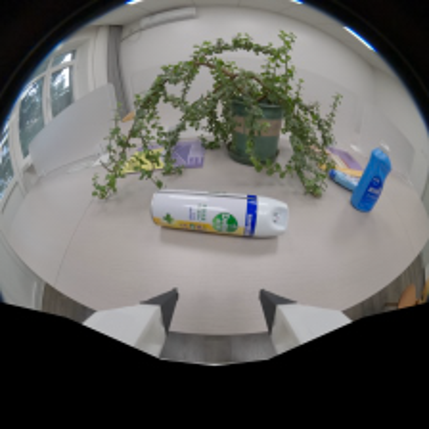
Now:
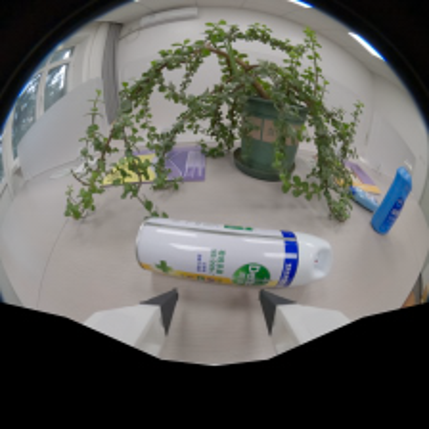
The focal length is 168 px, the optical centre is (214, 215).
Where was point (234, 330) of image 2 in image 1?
[215, 266]
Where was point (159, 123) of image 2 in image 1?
[166, 123]
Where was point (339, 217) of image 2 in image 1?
[314, 193]
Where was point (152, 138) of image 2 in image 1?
[161, 136]
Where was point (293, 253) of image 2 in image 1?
[253, 207]
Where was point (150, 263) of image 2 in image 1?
[159, 217]
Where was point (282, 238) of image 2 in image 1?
[246, 198]
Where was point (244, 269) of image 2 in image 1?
[219, 216]
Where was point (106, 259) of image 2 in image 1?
[126, 223]
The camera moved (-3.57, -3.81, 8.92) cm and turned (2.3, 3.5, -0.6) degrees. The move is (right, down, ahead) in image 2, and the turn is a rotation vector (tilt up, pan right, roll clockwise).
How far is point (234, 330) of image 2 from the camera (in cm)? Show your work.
In image 1: (215, 266)
Lens distortion: too large to triangulate
Estimated depth ≈ 14.8 cm
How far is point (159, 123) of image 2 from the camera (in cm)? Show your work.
In image 1: (166, 123)
Lens distortion: too large to triangulate
Estimated depth ≈ 50.4 cm
